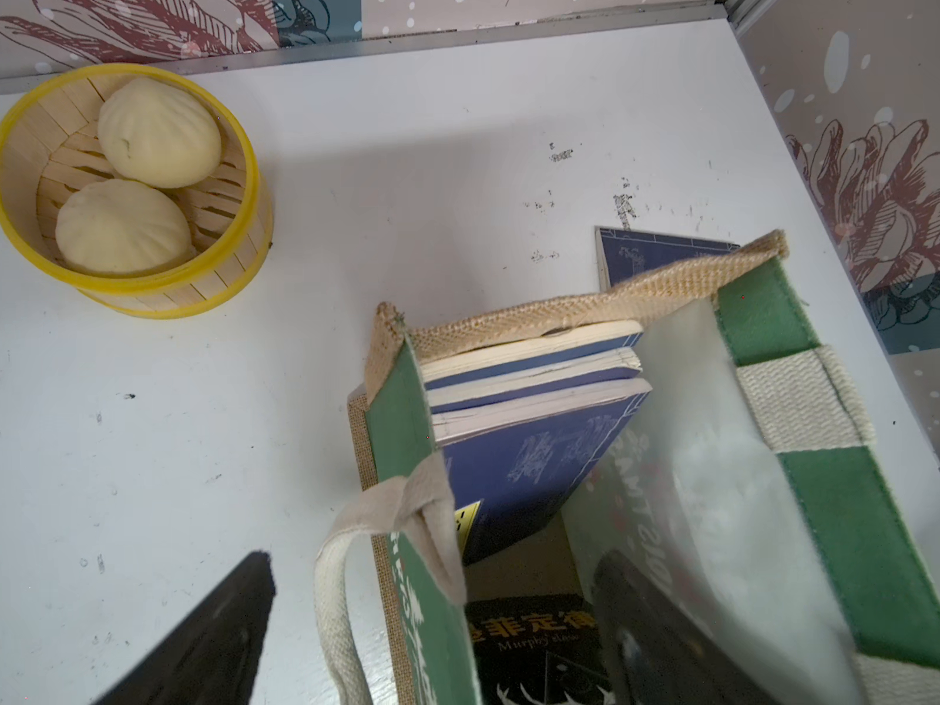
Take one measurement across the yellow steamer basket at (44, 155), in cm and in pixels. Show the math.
Physical size ≈ 16.2 cm
Edge pixels: (78, 289), (192, 82)
Size in the image = √((192 − 78)² + (289 − 82)²) = 236 px
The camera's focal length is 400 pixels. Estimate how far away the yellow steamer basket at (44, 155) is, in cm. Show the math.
Depth = focal length × physical size ÷ size in the image = 400 × 16.2 ÷ 236 = 27.5 cm
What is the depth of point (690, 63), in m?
0.51
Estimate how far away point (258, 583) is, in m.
0.09
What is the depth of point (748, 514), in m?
0.20
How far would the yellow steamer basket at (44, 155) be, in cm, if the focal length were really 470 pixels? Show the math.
Depth = focal length × physical size ÷ size in the image = 470 × 16.2 ÷ 236 = 32.3 cm
